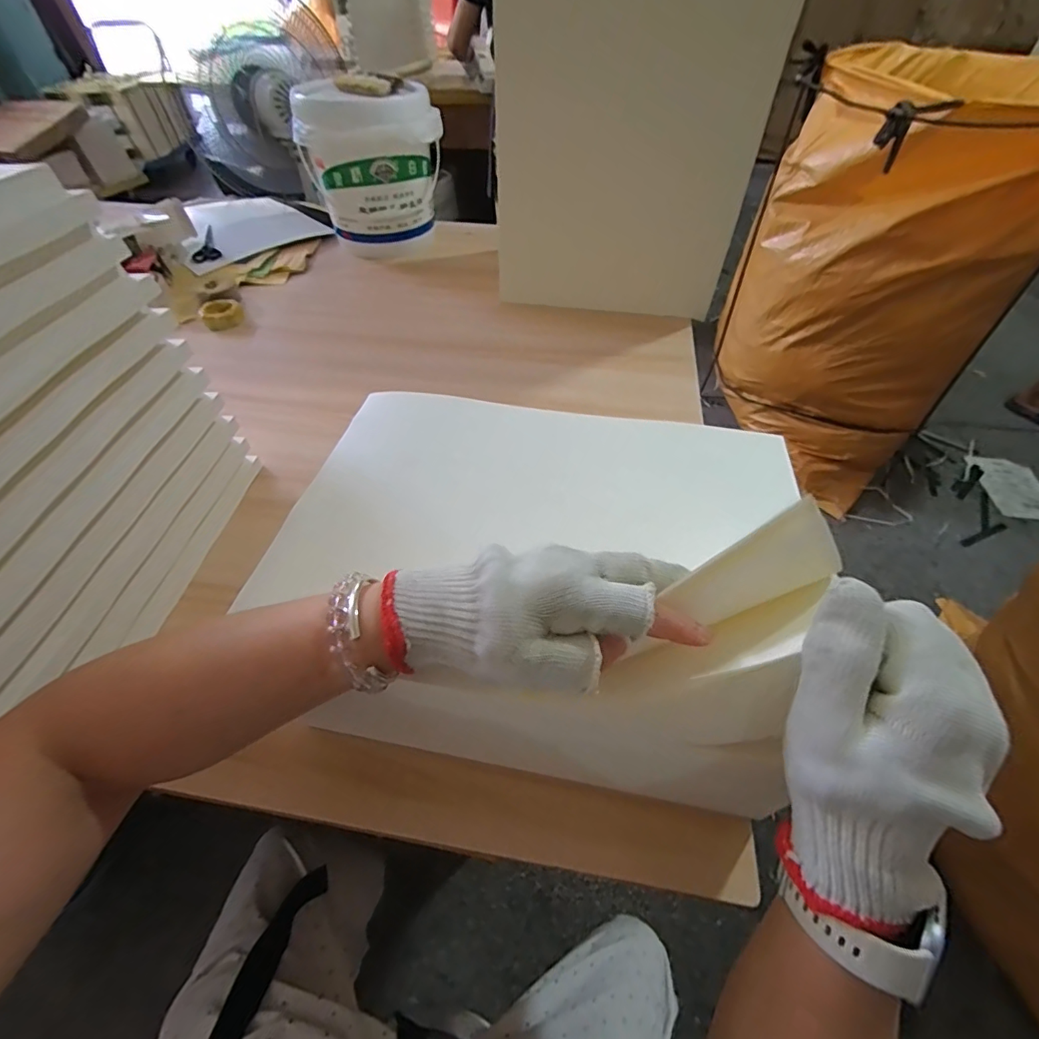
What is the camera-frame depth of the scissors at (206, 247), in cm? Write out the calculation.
Edges: (208, 224), (208, 261)
True size parallel to the image plane ≈ 7.7 cm
Size in the image = 261 - 224 = 37 px
Focal length ≈ 480 px
Distance = focal length × true size / size in the image = 480 × 7.7 / 37 = 99.9 cm
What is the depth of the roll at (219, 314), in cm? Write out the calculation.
Edges: (198, 314), (245, 314)
True size parallel to the image plane ≈ 8.3 cm
Size in the image = 245 - 198 = 47 px
Distance = focal length × true size / size in the image = 480 × 8.3 / 47 = 84.8 cm
